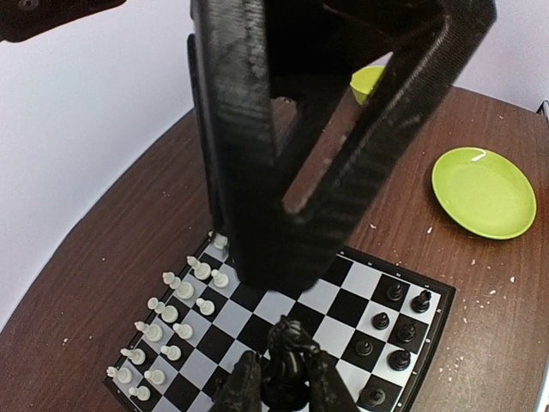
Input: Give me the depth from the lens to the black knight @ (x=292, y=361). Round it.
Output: 3 in
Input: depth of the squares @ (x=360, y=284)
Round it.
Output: 11 in
